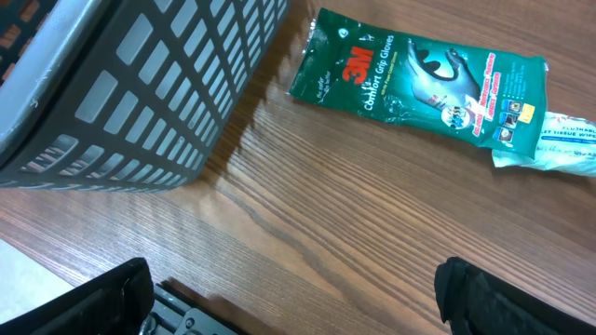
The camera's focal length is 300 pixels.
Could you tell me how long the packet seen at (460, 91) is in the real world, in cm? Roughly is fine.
About 30 cm.
